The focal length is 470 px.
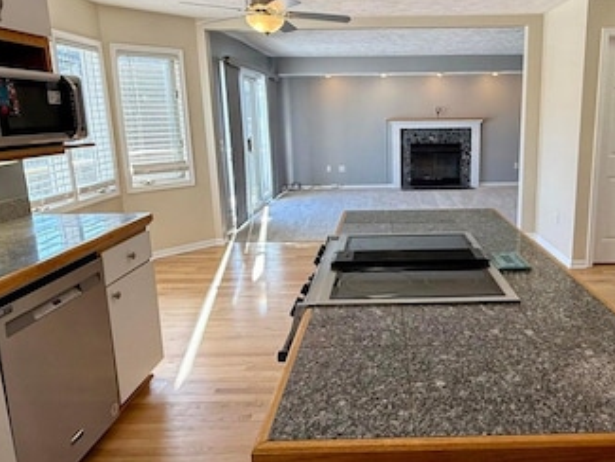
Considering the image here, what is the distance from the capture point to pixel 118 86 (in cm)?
453

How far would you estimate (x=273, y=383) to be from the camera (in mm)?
2628

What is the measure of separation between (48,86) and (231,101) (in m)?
3.78

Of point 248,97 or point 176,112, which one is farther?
point 248,97

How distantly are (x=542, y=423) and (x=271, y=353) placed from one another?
7.52 feet

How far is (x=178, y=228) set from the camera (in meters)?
5.14

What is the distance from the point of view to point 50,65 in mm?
2404

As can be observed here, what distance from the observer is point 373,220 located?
2.13 meters

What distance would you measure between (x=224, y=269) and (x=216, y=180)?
1.16 m

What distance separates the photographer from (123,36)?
449cm

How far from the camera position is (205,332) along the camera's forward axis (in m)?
3.31

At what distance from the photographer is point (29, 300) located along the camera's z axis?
1.77 metres

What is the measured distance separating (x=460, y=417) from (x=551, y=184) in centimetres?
419

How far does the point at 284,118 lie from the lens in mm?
8676

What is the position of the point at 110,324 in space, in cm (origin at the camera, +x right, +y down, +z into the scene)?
(-82, 40, 228)

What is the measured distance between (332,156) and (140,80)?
4.61 meters

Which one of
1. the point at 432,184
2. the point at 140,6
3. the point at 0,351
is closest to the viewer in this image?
the point at 0,351

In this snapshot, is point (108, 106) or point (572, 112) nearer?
point (572, 112)

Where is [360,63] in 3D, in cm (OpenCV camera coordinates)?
(98, -287, 784)

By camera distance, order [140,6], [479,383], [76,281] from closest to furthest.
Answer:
[479,383], [76,281], [140,6]

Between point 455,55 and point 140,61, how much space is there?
523 cm

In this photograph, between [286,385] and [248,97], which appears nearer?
[286,385]

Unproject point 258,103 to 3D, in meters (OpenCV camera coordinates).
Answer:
(-0.65, -1.96, 7.31)
